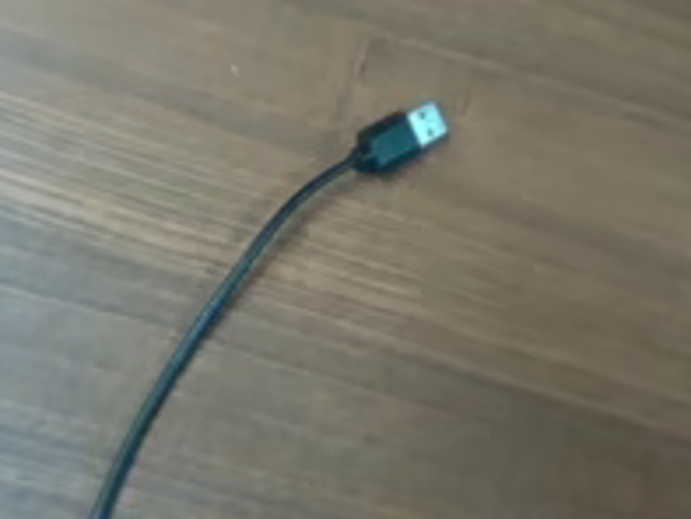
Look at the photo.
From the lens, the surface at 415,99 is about 38 centimeters away.
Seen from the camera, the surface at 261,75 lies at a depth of 37 centimeters.
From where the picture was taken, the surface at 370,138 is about 36 centimeters away.
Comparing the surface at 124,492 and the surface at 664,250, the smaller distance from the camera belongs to the surface at 124,492.
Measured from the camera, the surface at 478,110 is 38 centimeters away.
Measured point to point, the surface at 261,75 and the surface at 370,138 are 4 centimeters apart.
